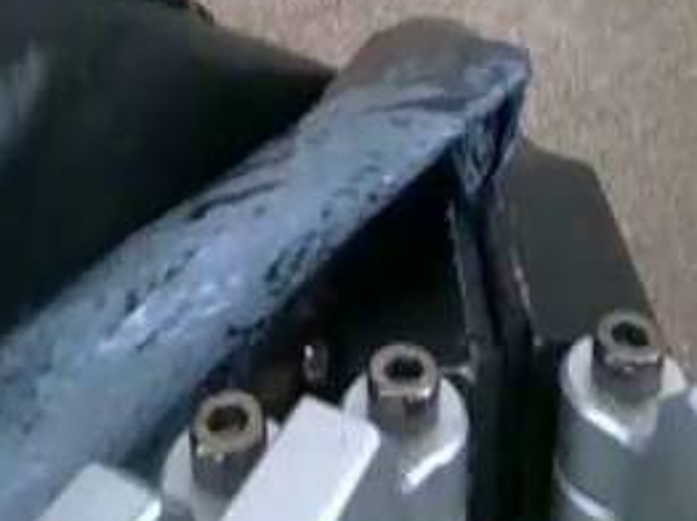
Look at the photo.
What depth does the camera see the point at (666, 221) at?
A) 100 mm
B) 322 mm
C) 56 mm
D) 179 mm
B
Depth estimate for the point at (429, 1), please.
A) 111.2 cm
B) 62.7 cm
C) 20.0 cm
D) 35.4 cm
D
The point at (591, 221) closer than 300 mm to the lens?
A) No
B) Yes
B
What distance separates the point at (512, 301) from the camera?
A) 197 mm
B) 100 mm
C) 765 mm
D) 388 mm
B
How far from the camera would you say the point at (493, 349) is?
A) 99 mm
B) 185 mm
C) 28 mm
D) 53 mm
A
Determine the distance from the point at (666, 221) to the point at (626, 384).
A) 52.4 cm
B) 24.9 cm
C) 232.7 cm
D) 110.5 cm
B
